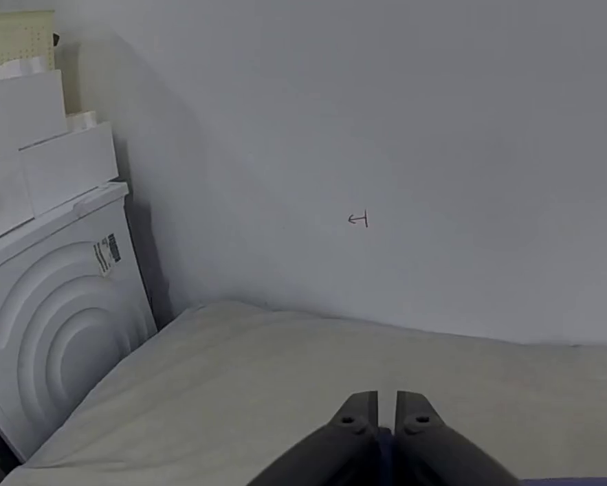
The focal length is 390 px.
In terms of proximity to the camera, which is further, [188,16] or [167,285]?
[167,285]

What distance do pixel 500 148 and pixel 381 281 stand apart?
410 millimetres

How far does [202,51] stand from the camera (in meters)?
0.854

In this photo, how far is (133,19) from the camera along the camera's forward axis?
896 millimetres

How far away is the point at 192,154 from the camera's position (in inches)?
38.47

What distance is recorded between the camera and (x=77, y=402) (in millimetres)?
812

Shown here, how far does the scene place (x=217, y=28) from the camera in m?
0.817

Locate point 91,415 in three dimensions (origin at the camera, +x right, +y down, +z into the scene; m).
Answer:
(-0.436, 0.338, 0.672)

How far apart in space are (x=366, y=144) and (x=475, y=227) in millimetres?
294

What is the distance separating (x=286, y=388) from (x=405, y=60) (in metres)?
0.689

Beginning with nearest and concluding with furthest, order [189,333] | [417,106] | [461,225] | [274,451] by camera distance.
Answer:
1. [274,451]
2. [417,106]
3. [461,225]
4. [189,333]

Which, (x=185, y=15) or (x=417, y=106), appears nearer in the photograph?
(x=417, y=106)

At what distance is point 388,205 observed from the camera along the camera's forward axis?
2.710ft

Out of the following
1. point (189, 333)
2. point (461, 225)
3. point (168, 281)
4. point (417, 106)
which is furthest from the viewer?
point (168, 281)

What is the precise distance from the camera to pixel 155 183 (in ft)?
3.496

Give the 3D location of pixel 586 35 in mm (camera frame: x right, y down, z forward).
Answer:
(514, -397, 525)

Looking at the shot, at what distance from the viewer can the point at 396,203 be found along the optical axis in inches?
32.17

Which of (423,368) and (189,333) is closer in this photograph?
(423,368)

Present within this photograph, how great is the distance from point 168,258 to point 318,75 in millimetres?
708

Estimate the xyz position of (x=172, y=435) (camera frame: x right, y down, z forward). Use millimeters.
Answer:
(-250, 343, 638)

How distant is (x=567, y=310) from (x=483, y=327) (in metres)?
0.208

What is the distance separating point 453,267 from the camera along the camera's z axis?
2.696 feet

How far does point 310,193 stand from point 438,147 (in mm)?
309
